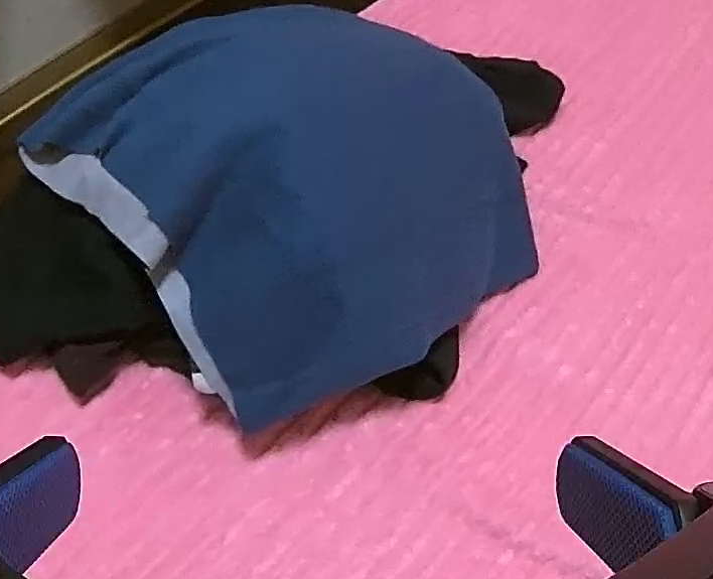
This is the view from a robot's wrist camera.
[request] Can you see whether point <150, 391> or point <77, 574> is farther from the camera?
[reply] point <150, 391>
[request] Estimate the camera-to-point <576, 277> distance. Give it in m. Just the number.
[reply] 0.643
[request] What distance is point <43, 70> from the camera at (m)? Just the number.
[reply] 1.650
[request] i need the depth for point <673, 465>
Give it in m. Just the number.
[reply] 0.534
